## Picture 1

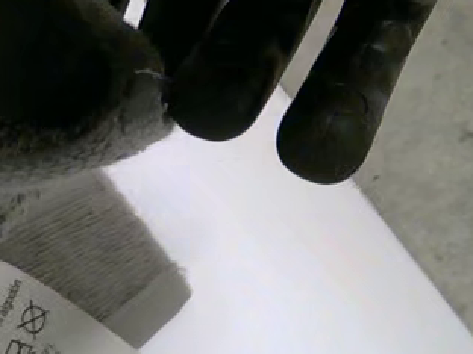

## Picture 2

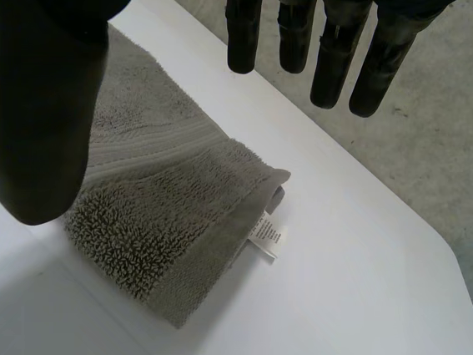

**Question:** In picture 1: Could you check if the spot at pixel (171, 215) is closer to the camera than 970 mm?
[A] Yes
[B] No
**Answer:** [A] Yes

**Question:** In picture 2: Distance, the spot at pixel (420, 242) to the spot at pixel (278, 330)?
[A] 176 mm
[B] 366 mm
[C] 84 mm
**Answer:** [B] 366 mm

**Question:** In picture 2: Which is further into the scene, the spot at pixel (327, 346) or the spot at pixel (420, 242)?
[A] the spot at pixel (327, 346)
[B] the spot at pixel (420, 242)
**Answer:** [B] the spot at pixel (420, 242)

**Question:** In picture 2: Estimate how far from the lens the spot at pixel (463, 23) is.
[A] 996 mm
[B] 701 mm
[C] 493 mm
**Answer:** [C] 493 mm

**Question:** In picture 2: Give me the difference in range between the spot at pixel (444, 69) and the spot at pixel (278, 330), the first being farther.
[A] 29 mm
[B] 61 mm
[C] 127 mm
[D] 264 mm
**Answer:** [D] 264 mm

